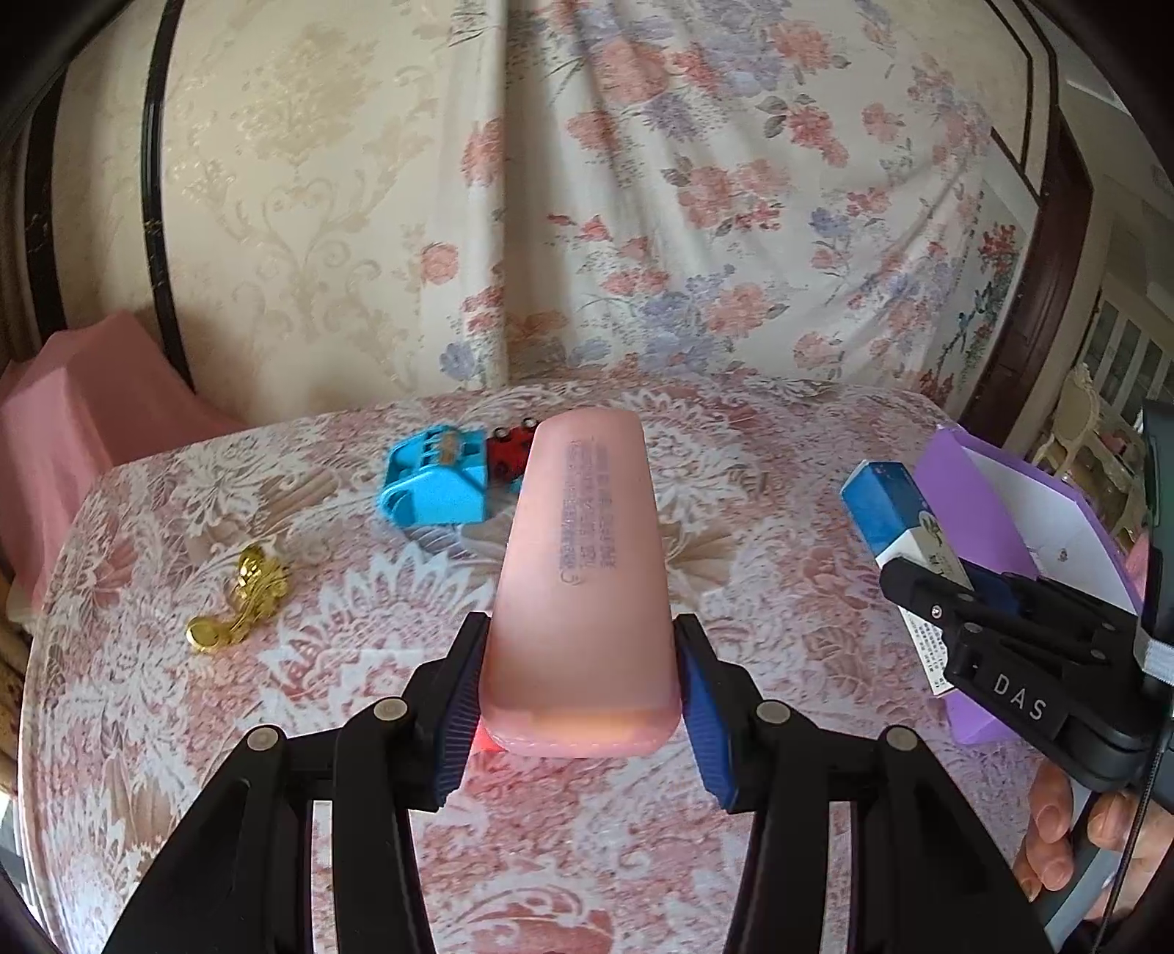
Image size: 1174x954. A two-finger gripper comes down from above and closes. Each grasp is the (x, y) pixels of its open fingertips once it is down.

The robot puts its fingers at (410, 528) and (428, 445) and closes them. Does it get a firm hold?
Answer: Yes

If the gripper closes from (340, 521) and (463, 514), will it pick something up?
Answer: No

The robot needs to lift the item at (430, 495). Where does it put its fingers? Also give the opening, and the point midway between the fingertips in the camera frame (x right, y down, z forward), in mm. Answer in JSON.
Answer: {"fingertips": [[375, 482], [495, 473]], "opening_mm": 90, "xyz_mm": [-105, -22, 316]}

